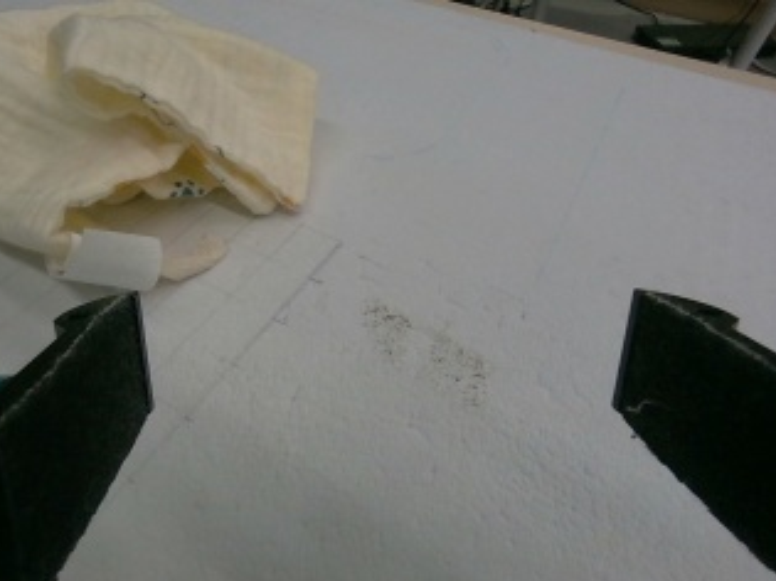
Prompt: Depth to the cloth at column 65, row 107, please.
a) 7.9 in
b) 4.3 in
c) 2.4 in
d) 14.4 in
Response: a

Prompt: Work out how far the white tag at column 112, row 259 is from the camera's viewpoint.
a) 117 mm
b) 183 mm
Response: b

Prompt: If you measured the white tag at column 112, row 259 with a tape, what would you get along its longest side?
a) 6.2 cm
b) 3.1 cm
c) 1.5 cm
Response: b

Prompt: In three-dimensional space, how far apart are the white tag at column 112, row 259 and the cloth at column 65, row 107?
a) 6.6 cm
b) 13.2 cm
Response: a

